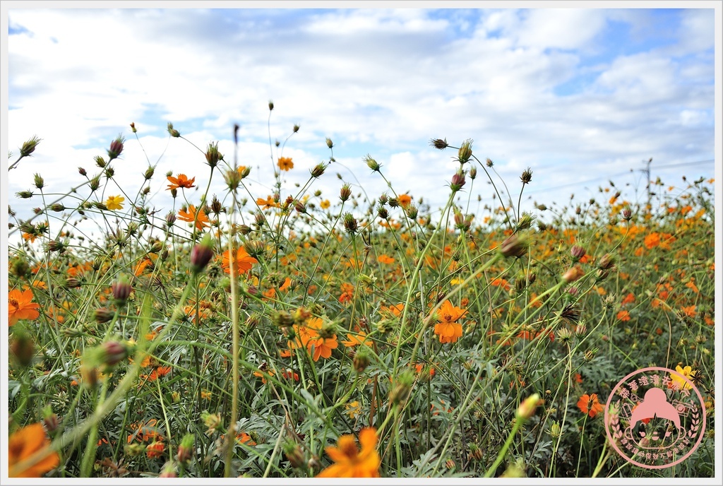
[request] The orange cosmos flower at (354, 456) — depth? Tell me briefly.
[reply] 46.3cm or so.
